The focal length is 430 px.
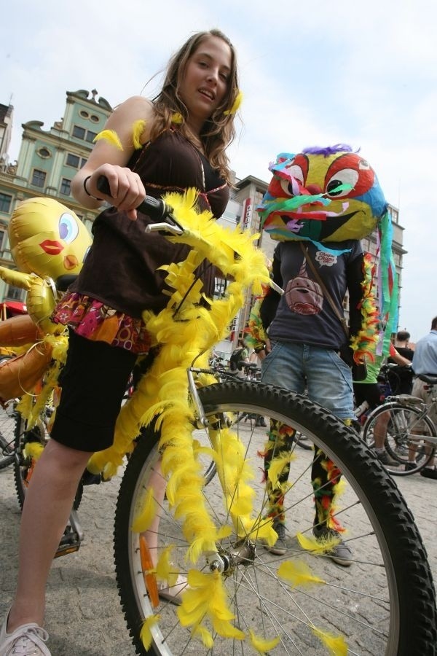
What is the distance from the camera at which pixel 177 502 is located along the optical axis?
1.09 meters

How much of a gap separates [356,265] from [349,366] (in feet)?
1.90

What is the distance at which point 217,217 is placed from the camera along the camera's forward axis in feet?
5.22

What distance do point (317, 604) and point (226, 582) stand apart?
657 millimetres

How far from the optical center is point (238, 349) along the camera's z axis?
8.48m

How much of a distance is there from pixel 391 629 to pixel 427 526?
228 centimetres

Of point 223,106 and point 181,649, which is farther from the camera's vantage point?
point 223,106

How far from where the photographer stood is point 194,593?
1.06 metres

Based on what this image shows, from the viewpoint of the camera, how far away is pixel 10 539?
1.84m

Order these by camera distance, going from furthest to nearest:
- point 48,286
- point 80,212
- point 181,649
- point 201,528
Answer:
point 80,212 → point 48,286 → point 181,649 → point 201,528

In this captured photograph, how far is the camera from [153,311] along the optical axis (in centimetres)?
134

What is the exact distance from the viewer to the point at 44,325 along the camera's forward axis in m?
2.00

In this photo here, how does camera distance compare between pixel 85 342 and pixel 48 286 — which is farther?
pixel 48 286

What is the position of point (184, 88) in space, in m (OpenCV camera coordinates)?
(-0.12, -0.86, 1.54)

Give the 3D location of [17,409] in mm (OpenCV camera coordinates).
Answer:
(-1002, 404, 2123)

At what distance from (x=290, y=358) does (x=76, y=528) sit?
4.18 ft

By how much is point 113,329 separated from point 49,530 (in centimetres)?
60

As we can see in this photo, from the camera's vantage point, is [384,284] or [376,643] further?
[384,284]

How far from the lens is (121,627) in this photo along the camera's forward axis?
1385 millimetres

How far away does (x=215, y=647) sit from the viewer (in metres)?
1.33

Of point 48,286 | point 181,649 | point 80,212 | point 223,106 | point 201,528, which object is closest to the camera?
point 201,528

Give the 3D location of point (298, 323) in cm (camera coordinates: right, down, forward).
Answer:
(43, -3, 227)

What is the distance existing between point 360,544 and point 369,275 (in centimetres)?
144
